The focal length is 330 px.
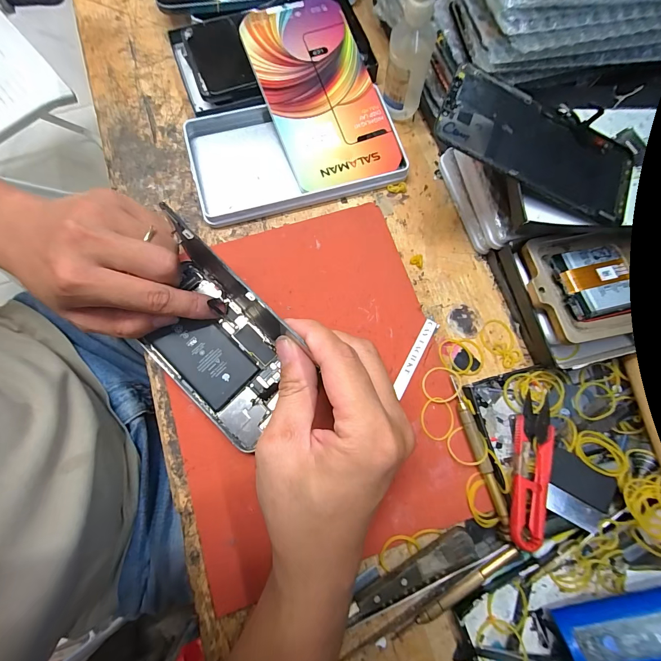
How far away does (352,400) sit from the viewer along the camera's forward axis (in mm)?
153

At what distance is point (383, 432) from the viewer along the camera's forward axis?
0.148 meters

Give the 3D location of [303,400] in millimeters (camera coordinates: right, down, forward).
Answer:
(-15, 38, 178)

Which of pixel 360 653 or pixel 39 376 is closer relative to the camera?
pixel 360 653

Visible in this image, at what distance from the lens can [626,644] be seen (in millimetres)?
177

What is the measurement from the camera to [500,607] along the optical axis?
0.216 meters

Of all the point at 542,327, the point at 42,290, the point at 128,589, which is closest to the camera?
the point at 42,290

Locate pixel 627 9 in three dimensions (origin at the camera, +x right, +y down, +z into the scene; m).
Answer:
(0.184, -0.199, 0.202)

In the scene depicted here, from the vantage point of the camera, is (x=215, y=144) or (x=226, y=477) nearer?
(x=226, y=477)

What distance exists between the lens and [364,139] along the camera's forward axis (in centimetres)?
28.9

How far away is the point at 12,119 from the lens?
25.65 inches

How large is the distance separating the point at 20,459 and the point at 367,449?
0.271 metres

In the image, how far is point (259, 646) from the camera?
0.534 ft

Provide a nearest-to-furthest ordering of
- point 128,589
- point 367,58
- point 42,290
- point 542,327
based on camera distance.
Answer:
1. point 42,290
2. point 542,327
3. point 367,58
4. point 128,589

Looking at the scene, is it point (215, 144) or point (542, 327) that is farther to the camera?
point (215, 144)

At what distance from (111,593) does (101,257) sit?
0.366m

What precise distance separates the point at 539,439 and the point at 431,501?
8.8cm

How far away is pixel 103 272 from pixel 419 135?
0.287 metres

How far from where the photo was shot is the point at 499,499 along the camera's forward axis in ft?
0.731

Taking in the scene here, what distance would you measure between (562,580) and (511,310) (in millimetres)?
191

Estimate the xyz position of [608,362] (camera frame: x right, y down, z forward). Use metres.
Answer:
(0.209, 0.024, 0.245)

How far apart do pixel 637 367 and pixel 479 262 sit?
0.443 feet

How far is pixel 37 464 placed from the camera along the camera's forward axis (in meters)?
0.249
